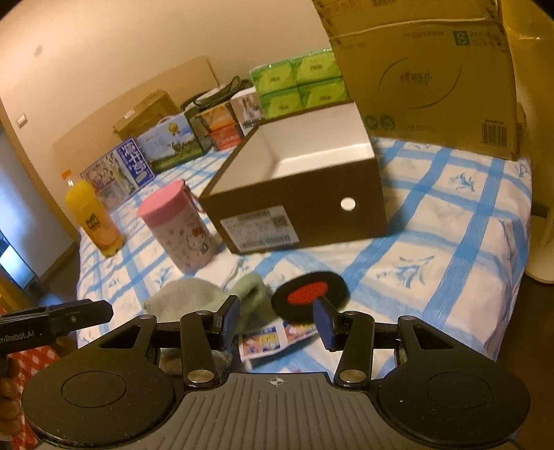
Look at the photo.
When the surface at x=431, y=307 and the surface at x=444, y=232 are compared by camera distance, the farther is the surface at x=444, y=232.
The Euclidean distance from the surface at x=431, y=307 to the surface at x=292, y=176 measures 0.22 m.
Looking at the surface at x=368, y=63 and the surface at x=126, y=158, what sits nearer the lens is the surface at x=368, y=63.
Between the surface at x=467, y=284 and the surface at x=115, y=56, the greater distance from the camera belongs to the surface at x=115, y=56.
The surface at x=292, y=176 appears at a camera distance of 0.30 m.
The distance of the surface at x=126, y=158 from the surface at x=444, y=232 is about 1.12 m.
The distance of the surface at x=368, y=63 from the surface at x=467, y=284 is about 0.48 m.
